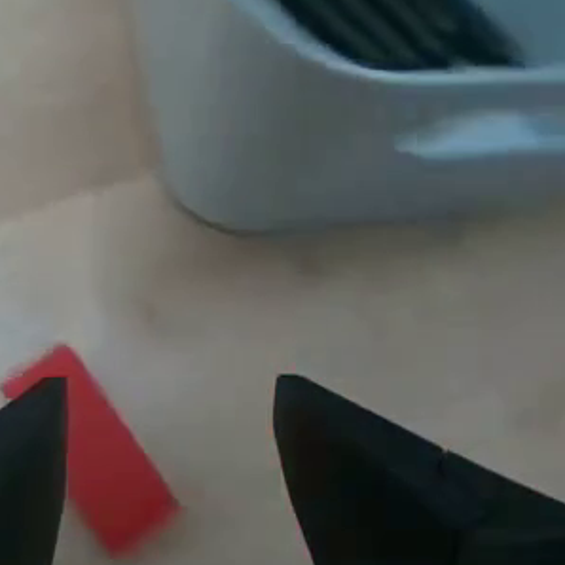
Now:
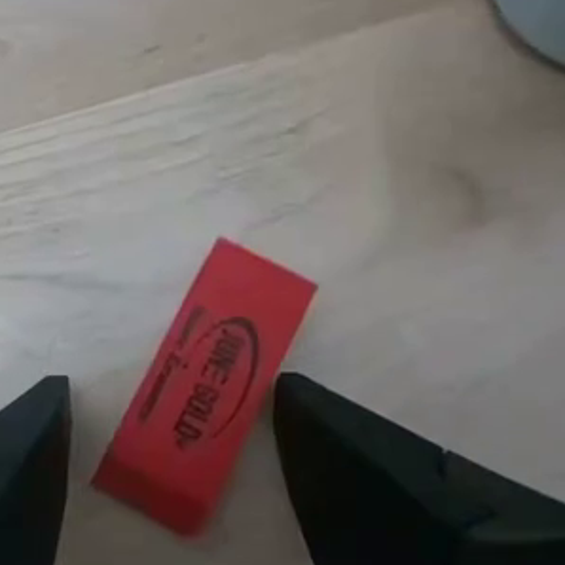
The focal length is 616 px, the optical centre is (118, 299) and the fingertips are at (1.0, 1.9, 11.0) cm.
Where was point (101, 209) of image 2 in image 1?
out of view
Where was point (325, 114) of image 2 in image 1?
[51, 265]
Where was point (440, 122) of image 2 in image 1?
[131, 265]
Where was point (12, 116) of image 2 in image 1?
out of view
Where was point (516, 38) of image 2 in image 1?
[177, 202]
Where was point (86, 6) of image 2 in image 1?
out of view
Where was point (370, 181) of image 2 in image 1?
[83, 315]
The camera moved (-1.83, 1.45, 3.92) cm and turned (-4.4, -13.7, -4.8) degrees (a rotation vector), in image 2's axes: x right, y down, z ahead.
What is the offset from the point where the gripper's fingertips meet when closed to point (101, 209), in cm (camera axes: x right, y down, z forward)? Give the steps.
Match in image 1: out of view, so can't triangulate
Estimated depth ~ 11.5 cm
Right of the camera = (x - centre x) * depth / focal length = (101 - 118) * 11.5 / 616 = -0.3 cm
Down from the camera = (y - centre y) * depth / focal length = (209 - 299) * 11.5 / 616 = -1.7 cm
Offset = (right, down, depth) - fingertips = (-0.3, -1.7, 11.5) - (1.0, 1.9, 11.0) = (-1.3, -3.6, 0.5) cm
Is that point where the fingertips would close? no
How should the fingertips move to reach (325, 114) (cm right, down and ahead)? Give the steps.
Match in image 1: (51, 265)
Lens distortion: small
Corrected for the turn = (51, 265) rotated by (4.4, 13.7, 4.8) degrees = (204, 218)
Parallax in x = 204 - 325 = -121 px
Pixels from centre = 204 - 118 = 86 px
Depth = (focal length * move right - pixels from centre * move ahead) / parallax = (616 * (-1.83) - 86 * 3.92) / (-121) = (-1127.28 - 337.12) / (-121) = -1464.4 / (-121) = 12.1 cm
Right of the camera = (x - centre x) * depth / focal length = (325 - 118) * 12.1 / 616 = 4.1 cm
Down from the camera = (y - centre y) * depth / focal length = (114 - 299) * 12.1 / 616 = -3.6 cm
Offset = (right, down, depth) - fingertips = (4.1, -3.6, 12.1) - (1.0, 1.9, 11.0) = (3.1, -5.5, 1.1) cm
Is that point where the fingertips would close? no
